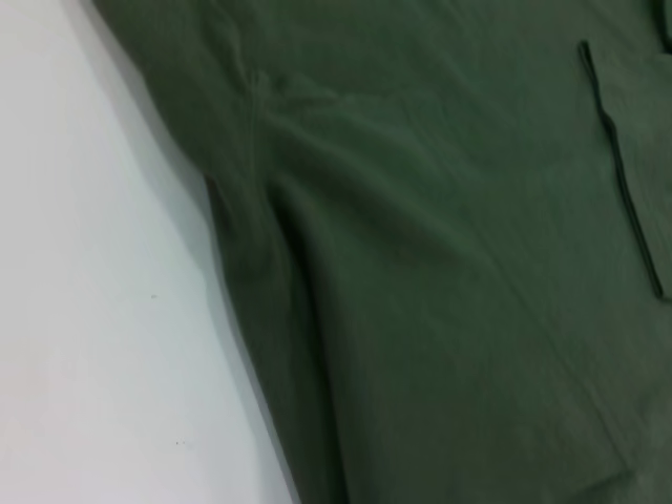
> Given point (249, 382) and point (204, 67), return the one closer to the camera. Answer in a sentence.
Point (249, 382) is nearer the lens.
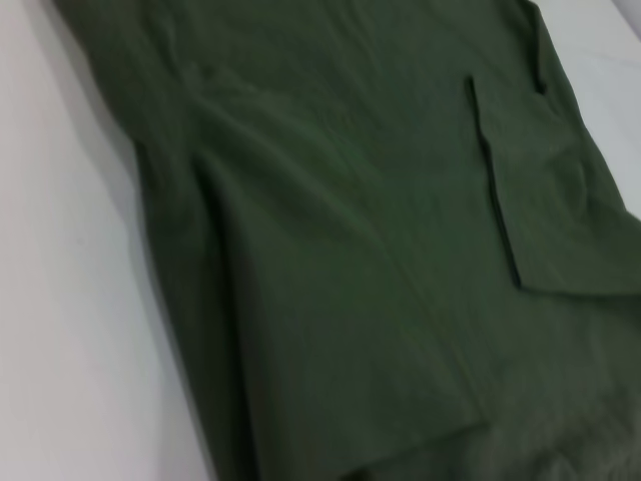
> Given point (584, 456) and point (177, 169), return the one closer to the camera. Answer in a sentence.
Point (177, 169) is nearer the lens.
